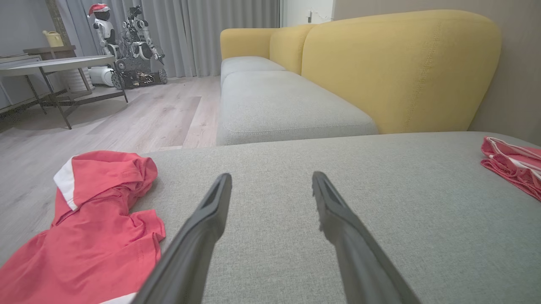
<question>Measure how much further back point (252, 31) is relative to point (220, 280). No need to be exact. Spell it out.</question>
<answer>two hundred thirty-six centimetres</answer>
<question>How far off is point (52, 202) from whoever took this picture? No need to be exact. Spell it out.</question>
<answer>eighty-four centimetres</answer>
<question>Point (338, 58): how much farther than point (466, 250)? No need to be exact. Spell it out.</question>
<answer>eighty centimetres</answer>
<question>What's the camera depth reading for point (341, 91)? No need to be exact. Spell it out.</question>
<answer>one hundred two centimetres</answer>
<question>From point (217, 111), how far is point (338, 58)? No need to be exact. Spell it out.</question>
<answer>one hundred seventeen centimetres</answer>
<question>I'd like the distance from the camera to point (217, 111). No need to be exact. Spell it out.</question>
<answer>one hundred eighty-six centimetres</answer>
